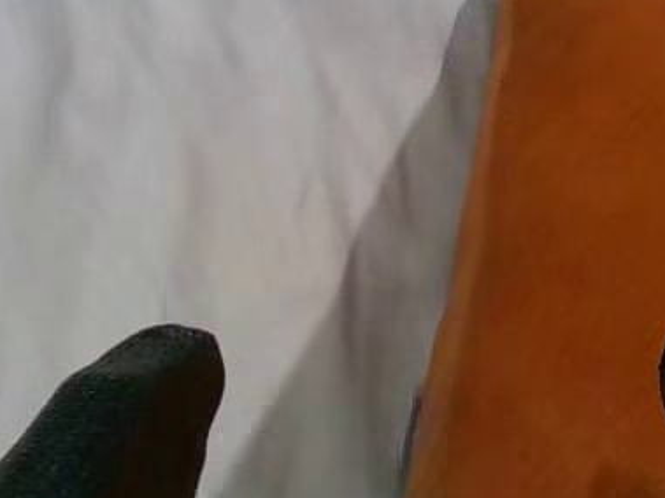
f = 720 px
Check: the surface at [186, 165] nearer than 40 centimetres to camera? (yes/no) yes
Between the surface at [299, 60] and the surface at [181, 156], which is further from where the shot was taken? the surface at [299, 60]
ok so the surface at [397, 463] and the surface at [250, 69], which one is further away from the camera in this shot the surface at [250, 69]
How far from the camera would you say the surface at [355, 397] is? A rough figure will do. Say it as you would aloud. twenty-five centimetres
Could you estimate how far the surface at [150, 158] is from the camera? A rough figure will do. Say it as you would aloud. twenty-six centimetres
